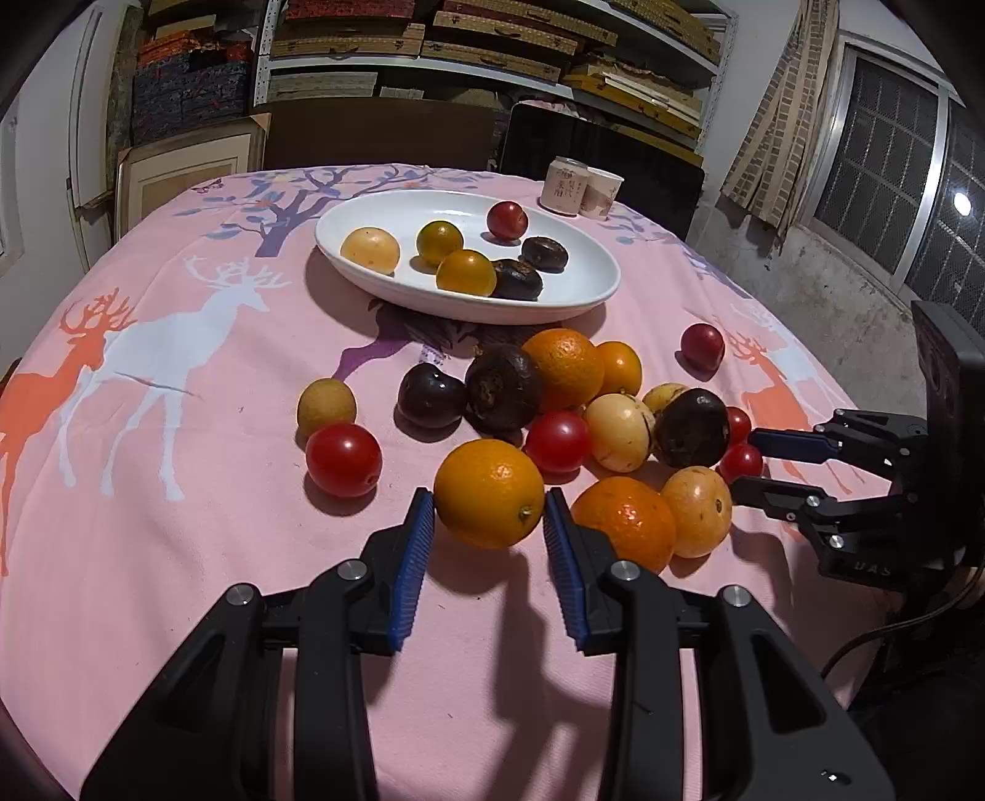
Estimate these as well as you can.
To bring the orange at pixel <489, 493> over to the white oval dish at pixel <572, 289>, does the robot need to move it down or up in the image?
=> up
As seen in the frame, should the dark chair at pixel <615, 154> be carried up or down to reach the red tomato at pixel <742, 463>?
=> down
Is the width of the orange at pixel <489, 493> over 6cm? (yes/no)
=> no
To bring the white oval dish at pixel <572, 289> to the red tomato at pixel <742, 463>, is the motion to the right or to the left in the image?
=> right
